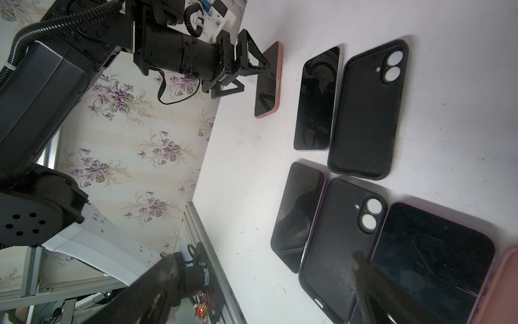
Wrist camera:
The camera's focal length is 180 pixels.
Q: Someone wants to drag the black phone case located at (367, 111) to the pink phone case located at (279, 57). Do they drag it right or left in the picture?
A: Left.
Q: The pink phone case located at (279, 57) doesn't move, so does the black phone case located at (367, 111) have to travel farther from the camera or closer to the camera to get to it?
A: Farther.
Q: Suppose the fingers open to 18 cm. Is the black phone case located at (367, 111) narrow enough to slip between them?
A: Yes.
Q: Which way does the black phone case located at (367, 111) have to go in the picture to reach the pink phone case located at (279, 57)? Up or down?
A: Up.
